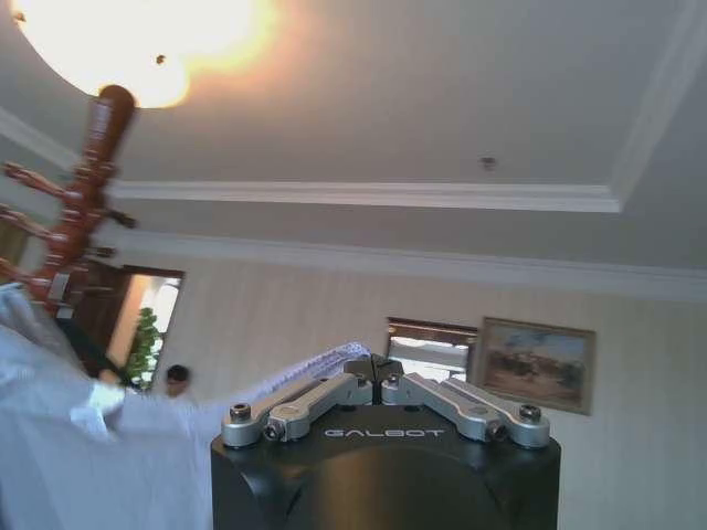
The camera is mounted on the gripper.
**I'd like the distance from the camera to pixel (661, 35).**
4.9 feet

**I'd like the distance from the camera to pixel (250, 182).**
11.2 feet

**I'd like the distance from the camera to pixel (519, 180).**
8.6 feet

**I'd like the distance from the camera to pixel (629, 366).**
10.1 feet

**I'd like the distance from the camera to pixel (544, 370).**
10.7 feet

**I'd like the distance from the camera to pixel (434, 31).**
5.4 feet

